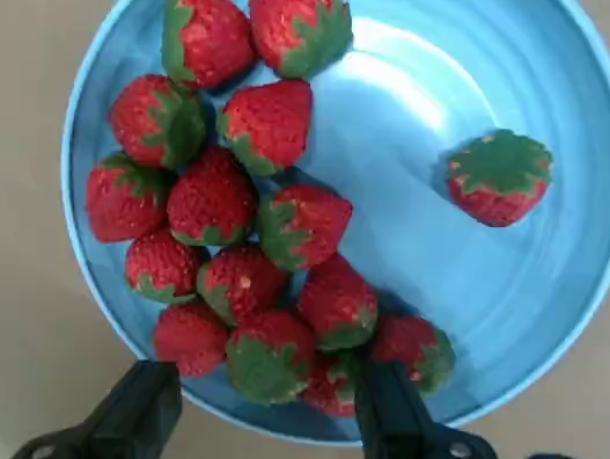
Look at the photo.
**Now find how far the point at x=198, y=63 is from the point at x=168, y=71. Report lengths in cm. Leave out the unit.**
1.2

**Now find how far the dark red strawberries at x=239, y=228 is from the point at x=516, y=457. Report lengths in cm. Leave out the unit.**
17.6

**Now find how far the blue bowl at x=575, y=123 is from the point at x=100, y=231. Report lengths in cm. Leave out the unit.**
17.1

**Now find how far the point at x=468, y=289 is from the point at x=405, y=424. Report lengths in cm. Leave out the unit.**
9.3

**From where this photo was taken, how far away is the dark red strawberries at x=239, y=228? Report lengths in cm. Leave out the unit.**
15.9

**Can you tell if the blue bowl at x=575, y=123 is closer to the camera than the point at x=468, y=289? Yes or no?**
yes

